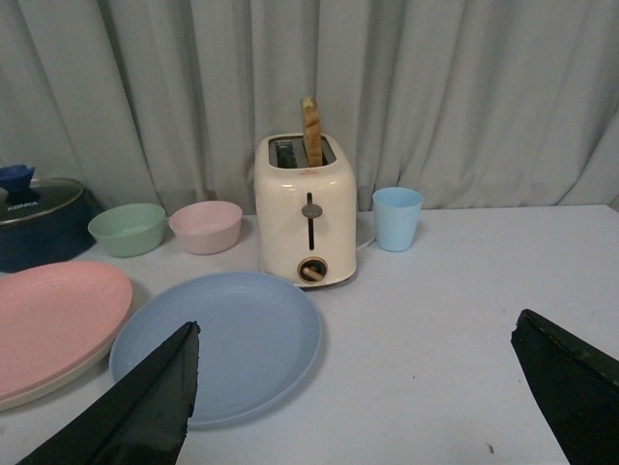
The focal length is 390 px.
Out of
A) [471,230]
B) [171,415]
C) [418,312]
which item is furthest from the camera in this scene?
[471,230]

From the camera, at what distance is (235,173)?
66.5cm

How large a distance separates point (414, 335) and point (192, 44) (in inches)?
19.82

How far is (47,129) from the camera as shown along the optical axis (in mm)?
609

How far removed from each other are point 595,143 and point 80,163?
0.880 m

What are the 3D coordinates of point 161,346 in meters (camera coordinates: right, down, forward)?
(-0.034, 0.025, 0.088)

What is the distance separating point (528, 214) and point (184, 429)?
0.766 metres

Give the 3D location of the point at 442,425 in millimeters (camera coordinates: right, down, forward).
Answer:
(125, 177, 359)

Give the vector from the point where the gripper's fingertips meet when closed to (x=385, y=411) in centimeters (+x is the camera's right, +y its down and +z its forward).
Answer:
(6.6, 14.7, 27.3)

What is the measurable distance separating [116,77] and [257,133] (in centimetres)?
22.2

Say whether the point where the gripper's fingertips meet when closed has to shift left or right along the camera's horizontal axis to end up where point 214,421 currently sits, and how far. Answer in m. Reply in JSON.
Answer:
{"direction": "left", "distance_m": 0.094}

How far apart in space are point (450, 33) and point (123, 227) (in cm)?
61.1

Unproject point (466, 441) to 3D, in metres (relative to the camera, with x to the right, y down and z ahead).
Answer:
(0.142, 0.185, 0.346)

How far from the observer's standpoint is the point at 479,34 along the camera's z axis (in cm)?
56.3

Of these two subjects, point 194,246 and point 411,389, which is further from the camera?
point 194,246

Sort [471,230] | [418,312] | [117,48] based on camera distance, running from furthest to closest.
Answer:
[471,230], [117,48], [418,312]

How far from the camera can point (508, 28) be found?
56.0 centimetres

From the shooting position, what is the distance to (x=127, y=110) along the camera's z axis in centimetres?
60.1

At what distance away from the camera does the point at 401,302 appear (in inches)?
20.08

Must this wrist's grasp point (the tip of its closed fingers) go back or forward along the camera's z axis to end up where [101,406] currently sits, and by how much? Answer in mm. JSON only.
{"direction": "back", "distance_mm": 30}

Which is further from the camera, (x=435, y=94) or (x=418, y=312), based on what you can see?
(x=435, y=94)

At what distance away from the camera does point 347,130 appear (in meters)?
0.618

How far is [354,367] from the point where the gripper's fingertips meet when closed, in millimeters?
342

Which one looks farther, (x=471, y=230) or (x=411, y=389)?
(x=471, y=230)

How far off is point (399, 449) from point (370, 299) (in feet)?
0.673

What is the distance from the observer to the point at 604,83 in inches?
23.82

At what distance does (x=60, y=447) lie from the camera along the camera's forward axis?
62 mm
